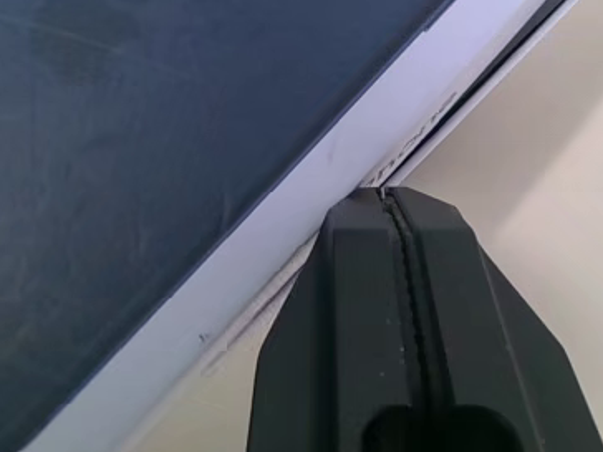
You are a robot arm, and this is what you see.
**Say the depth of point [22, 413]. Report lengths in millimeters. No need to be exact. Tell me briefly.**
The distance between the lens and point [22, 413] is 85 mm.

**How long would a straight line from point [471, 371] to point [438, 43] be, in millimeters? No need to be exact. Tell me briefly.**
A straight line from point [471, 371] to point [438, 43] would be 51 mm long.

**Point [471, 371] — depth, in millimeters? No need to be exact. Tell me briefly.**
The distance between the lens and point [471, 371] is 61 mm.

